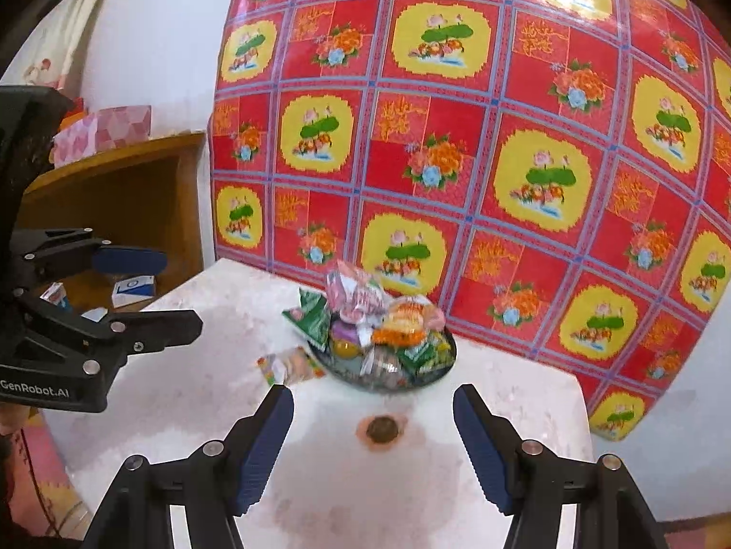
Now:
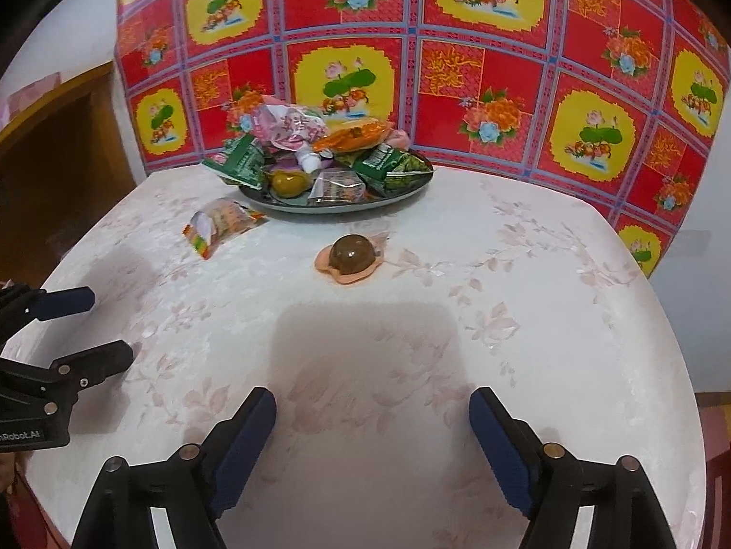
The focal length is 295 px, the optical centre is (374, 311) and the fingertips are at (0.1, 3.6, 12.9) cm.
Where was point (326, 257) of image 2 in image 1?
[364, 426]
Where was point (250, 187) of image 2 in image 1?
[317, 347]
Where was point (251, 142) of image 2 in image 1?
[323, 306]
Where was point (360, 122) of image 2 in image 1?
[410, 316]
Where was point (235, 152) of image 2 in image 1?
[310, 313]
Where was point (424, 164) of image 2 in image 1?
[449, 353]
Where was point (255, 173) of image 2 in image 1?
[322, 334]
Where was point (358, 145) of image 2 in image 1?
[403, 344]
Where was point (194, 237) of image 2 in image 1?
[267, 373]
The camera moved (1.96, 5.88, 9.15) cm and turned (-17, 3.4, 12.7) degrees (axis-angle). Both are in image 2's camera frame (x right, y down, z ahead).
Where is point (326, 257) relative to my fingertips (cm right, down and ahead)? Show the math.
In image 1: (364, 426)
Lens distortion: too large to triangulate
Depth by eye ≈ 18.1 cm
Right of the camera = (x − centre x) × depth / focal length = (326 − 374) × 18.1 / 295 = -2.9 cm
Down from the camera = (y − centre y) × depth / focal length = (257 − 311) × 18.1 / 295 = -3.3 cm
From the fingertips = (right, down, depth) − fingertips = (-2.9, -3.3, 18.1) − (0.1, 3.6, 12.9) = (-3.0, -6.9, 5.2) cm
Would the fingertips close on that exact spot? no
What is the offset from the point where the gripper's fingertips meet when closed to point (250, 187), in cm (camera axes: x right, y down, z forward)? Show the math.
In image 1: (317, 347)
Lens distortion: too large to triangulate
Depth by eye ≈ 20.5 cm
Right of the camera ≈ -9.9 cm
Down from the camera ≈ -9.8 cm
From the fingertips = (right, down, depth) − fingertips = (-9.9, -9.8, 20.5) − (0.1, 3.6, 12.9) = (-10.0, -13.4, 7.6) cm
Would the fingertips close on that exact spot? no
